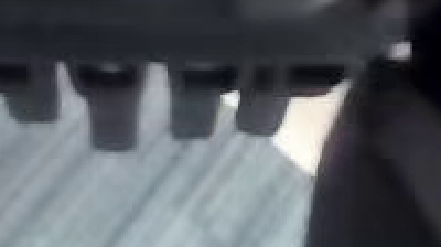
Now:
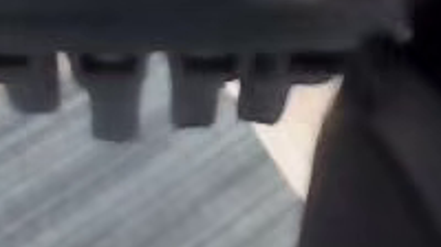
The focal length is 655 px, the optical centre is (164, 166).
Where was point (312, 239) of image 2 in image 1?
on the gripper
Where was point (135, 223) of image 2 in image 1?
out of view
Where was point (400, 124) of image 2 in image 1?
on the gripper
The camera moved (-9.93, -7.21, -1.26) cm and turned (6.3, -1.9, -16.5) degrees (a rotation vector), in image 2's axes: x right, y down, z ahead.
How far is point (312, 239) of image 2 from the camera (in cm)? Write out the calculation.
Match in image 1: it moves with the camera, so can't triangulate
Depth ≈ 6.0 cm
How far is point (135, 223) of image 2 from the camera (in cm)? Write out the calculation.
Match in image 1: out of view, so can't triangulate
Depth ≈ 64.3 cm
